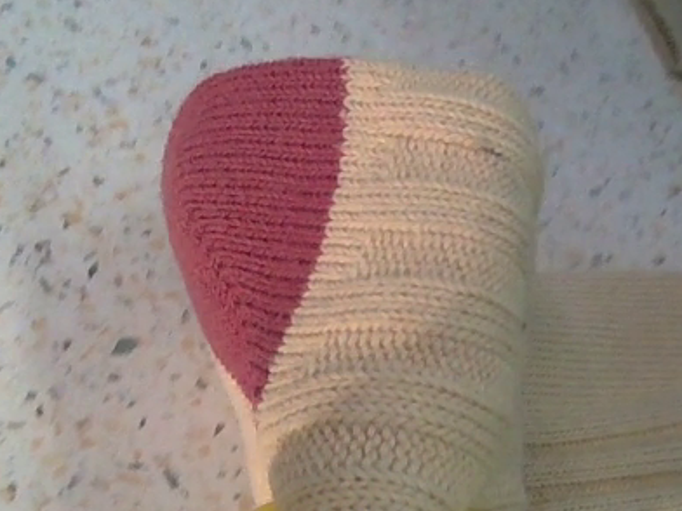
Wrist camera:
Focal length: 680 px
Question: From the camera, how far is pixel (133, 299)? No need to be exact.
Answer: The camera is 6 in from pixel (133, 299).

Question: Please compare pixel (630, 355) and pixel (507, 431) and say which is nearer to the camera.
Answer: pixel (507, 431)

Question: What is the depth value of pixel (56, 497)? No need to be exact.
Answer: 5 in, roughly.

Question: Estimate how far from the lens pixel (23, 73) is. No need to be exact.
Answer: Depth: 7 in.

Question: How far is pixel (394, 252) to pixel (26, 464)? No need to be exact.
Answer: roughly 3 in

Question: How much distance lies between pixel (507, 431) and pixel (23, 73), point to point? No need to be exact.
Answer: I get 6 in.

